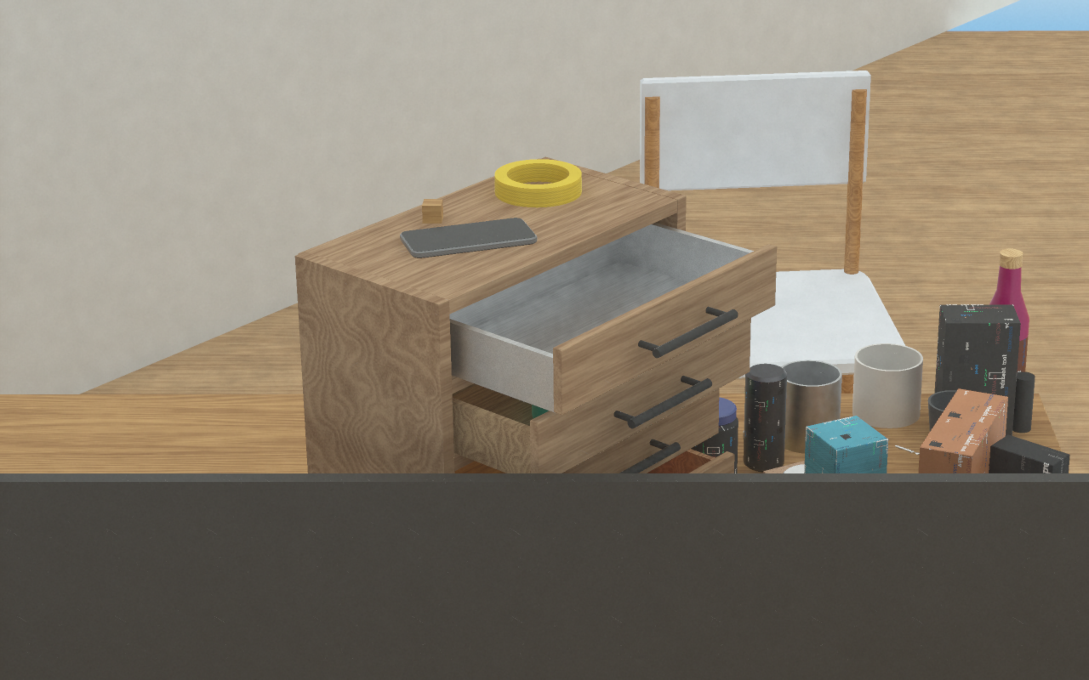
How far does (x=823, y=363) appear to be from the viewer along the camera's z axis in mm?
3114

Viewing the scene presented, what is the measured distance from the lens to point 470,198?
9.302 ft

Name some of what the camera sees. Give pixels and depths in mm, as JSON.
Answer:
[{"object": "cylinder", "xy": [1023, 402], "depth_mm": 3116}, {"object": "can", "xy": [765, 417], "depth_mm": 3003}]

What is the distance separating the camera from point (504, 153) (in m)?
5.96

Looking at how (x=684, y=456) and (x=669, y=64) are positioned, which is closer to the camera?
(x=684, y=456)

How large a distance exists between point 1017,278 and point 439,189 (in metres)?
2.85

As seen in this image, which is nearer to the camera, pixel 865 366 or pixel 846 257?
pixel 865 366

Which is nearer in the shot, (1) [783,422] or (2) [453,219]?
(2) [453,219]

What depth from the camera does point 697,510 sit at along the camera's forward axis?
8.322 ft

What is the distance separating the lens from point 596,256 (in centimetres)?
285.3

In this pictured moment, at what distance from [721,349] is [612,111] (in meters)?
3.55

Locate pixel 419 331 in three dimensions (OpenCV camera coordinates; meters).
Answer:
(-0.137, -0.009, 2.570)

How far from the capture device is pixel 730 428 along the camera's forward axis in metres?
2.95

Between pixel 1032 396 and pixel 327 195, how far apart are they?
2.68 meters

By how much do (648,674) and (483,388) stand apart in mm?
402

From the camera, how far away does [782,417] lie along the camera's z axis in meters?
3.01

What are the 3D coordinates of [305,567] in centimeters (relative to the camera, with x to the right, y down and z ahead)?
(-26.3, 25.0, 257.7)

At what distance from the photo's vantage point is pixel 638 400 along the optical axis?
8.724ft
